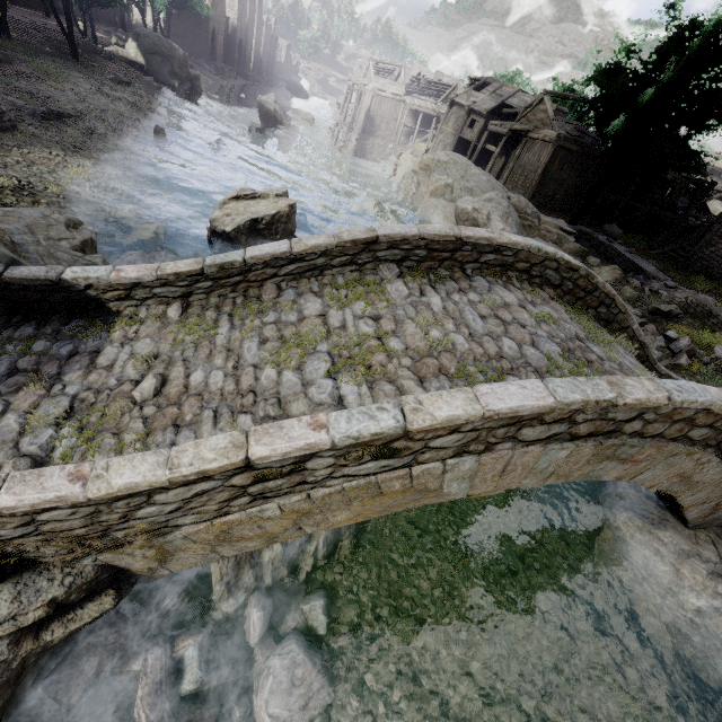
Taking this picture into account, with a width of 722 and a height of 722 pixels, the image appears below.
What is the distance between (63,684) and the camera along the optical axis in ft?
12.6

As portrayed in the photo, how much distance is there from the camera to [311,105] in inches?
2960

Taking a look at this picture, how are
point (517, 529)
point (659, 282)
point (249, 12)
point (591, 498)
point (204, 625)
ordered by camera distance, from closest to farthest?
point (204, 625) < point (517, 529) < point (591, 498) < point (659, 282) < point (249, 12)

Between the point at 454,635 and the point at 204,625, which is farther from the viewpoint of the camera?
the point at 454,635

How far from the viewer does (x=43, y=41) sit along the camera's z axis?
24.1m

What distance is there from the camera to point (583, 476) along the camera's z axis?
4750mm

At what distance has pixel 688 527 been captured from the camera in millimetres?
7605

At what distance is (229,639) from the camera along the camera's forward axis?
193 inches

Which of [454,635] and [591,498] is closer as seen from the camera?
[454,635]

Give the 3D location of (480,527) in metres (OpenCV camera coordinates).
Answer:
(2.58, 3.61, 7.83)

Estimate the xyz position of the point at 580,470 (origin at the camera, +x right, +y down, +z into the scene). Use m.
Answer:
(2.79, 1.40, 4.59)

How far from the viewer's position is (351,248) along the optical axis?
6.05m

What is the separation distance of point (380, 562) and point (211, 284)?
19.1 ft

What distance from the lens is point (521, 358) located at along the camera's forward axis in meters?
5.01

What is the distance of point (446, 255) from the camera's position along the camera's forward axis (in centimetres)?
645

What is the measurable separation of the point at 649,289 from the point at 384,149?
41.8m

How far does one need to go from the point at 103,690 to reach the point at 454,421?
4.96 metres

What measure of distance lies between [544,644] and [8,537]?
26.3 ft

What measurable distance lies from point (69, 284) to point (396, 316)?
202 inches

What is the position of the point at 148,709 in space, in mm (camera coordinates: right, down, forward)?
(-2298, 3760, 3900)

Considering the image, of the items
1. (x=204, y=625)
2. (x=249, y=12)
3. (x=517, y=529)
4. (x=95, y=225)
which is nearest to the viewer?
(x=204, y=625)

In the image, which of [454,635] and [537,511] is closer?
[454,635]

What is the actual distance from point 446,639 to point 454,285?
5.99 meters
